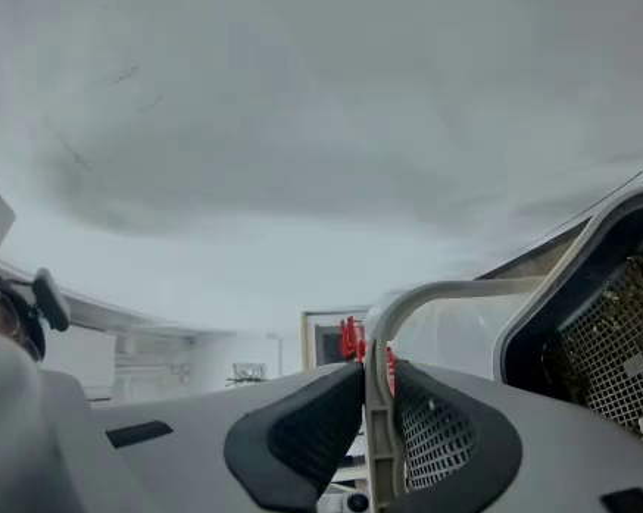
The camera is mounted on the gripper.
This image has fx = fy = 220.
Between point column 368, row 228 and point column 267, row 72, what's the distance? I need it in metres.
It comes to 0.257 meters.
Please tell me the depth of point column 270, row 97 as seen from the camera. I need it in metres.
The depth is 0.159 meters.
What distance is point column 490, row 97 from the camera at? I need it in metres.
Looks like 0.125 meters.
Could you check if point column 284, row 99 is closer to the camera than 0.072 meters? (Y/N)
N
How far does point column 368, row 228 lie from the point of view of this shot? I need it in metres.
0.347 meters from the camera.
How far is point column 244, row 152 from me, looking through this camera? I need it in metres.
About 0.213 meters from the camera.
Tell me the depth offset from point column 267, row 72 to point column 399, row 218. I need it in metres.
Roughly 0.177 meters farther from the camera.
